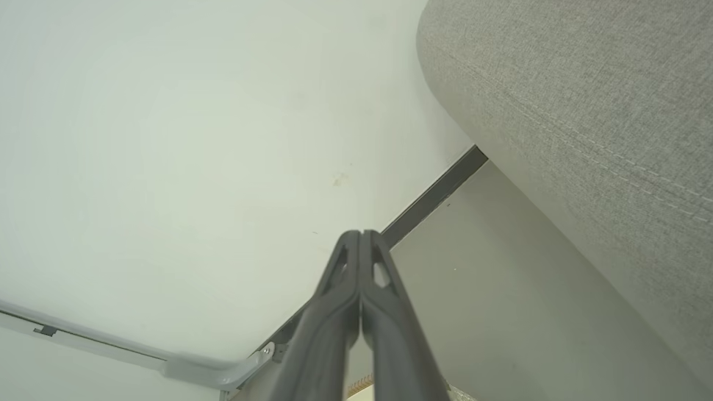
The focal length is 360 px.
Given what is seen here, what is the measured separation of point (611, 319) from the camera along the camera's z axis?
41.3cm

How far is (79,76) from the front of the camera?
1.756 ft

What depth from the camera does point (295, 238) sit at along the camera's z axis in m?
0.767

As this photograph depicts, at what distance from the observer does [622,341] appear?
39.2 cm

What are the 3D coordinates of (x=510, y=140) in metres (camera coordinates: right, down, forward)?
(0.122, -0.048, 0.280)

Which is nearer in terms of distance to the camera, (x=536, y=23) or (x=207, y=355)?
(x=536, y=23)

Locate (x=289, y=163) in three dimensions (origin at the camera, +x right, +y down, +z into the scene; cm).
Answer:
(-12.0, -6.7, 66.7)

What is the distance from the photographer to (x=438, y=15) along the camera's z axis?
0.412 meters

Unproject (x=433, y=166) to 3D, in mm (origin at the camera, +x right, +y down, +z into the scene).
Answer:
(155, -69, 718)

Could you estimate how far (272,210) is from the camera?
71.9 centimetres

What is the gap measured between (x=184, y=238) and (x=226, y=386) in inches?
18.53

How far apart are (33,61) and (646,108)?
69.6cm

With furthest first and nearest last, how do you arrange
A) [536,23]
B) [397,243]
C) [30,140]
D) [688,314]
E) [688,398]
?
[397,243] > [30,140] > [688,398] > [536,23] > [688,314]

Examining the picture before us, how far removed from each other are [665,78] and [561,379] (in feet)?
1.328

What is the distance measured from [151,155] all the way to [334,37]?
35.8 cm

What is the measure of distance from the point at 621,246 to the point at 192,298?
33.16 inches

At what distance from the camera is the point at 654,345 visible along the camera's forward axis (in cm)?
36.5

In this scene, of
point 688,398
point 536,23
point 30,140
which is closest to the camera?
point 536,23

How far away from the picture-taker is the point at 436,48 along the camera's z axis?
40.9 centimetres

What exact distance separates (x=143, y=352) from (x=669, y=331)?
103.8cm

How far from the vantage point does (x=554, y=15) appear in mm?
238

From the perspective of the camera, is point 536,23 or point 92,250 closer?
point 536,23

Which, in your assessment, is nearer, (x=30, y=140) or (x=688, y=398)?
(x=688, y=398)
